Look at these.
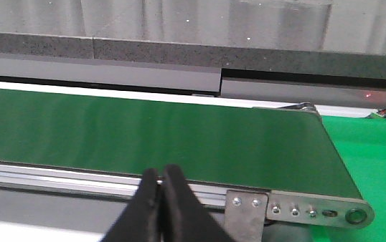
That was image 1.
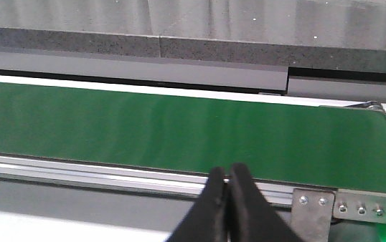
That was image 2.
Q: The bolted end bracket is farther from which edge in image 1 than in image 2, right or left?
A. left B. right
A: B
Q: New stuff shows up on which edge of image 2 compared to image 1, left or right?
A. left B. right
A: A
